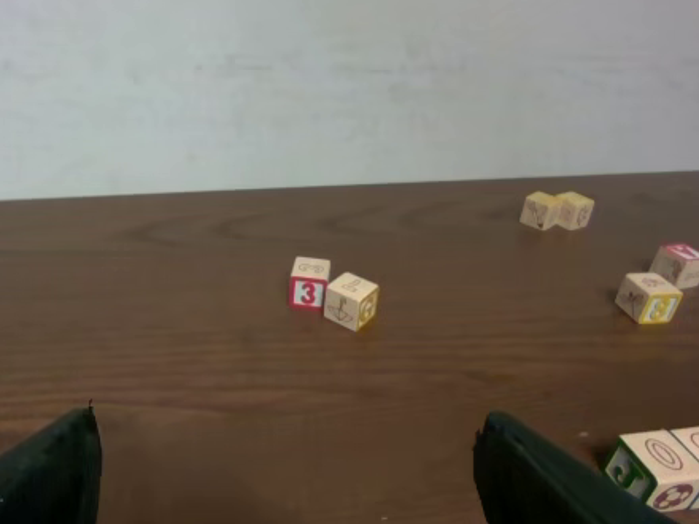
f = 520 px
Input: does the red-faced cube located at column 312, row 269 fall within 60cm of gripper tips
Yes or no?
Output: Yes.
Input: For the fingers to point straight at the pale cream block located at column 655, row 469, how much horizontal and vertical travel is needed, in centimeters? No need to be exact.
Output: Right 19cm, down 14cm.
Input: fingertips to the pale cream block located at column 655, row 469, forward component along the approach axis only, in centimeters? No need to be exact.
Output: 11cm.
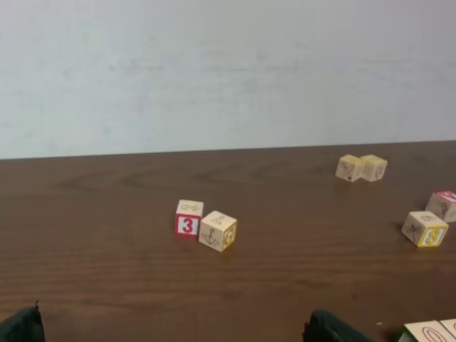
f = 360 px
Input: does the red-faced cube located at column 188, row 214 fall within 10cm of gripper tips
Yes or no?
Output: No.
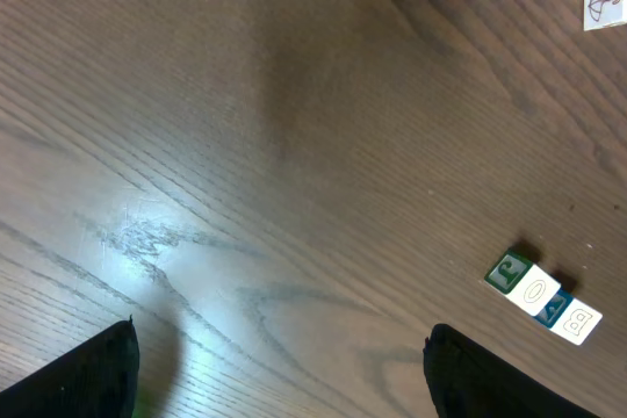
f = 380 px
Input: does the block located at column 577, row 321 fall within 50cm of gripper tips
Yes or no?
Output: Yes.
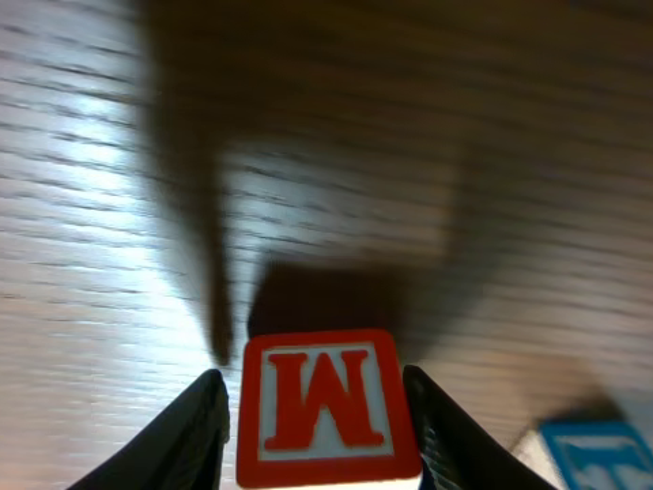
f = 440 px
Input: does the red-faced cube fall within 5cm of gripper tips
Yes or no?
Output: Yes.
